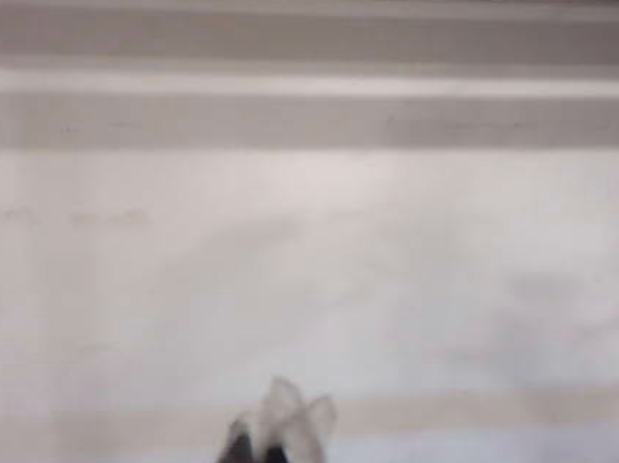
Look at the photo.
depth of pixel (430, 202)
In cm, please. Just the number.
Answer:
60.7
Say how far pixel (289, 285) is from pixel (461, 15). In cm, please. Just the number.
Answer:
28.3
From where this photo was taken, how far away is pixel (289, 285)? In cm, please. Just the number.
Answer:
62.2
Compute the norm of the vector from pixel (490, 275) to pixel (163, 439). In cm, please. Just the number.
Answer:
36.3
